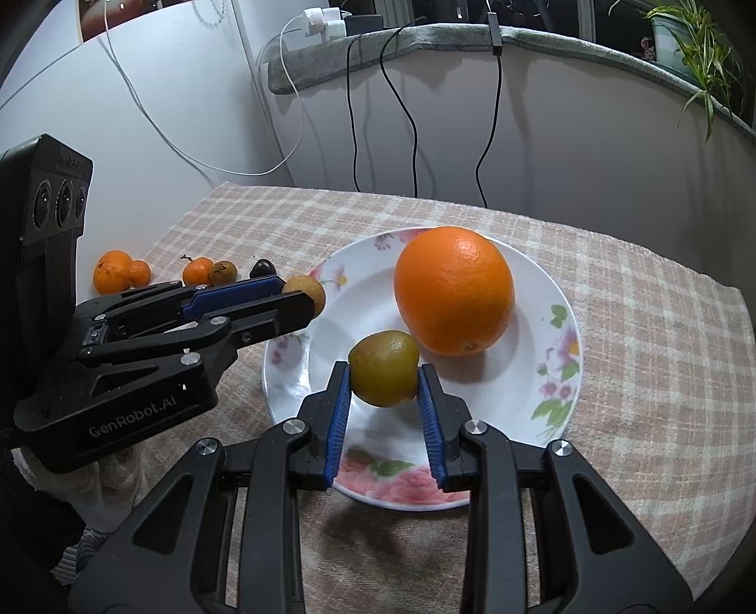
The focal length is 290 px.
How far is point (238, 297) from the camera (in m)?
0.138
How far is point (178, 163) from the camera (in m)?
0.363
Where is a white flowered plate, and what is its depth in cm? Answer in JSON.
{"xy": [558, 378], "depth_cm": 12.3}
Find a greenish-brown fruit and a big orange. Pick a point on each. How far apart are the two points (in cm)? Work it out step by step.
Greenish-brown fruit: at (384, 369), depth ≈ 11.0 cm
Big orange: at (454, 288), depth ≈ 12.8 cm
Difference in the image plane ≈ 4.5 cm
Depth difference = 12.8 - 11.0 = 1.8 cm
Total distance = √(difference in the image plane² + depth difference²) = √(4.5² + 1.8²) = 4.8 cm
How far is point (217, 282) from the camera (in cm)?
24.2
